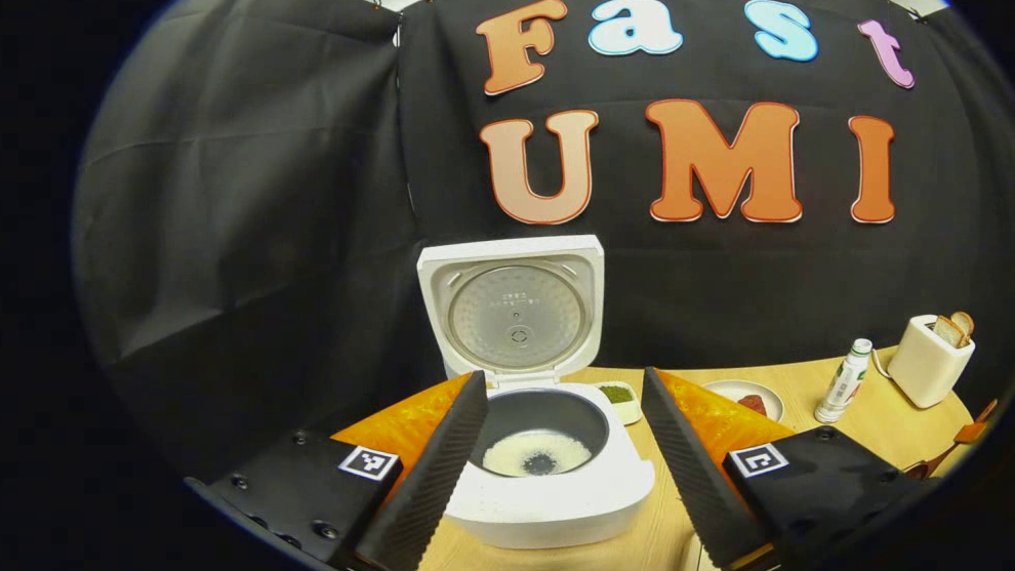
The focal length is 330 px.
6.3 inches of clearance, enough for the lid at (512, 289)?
No
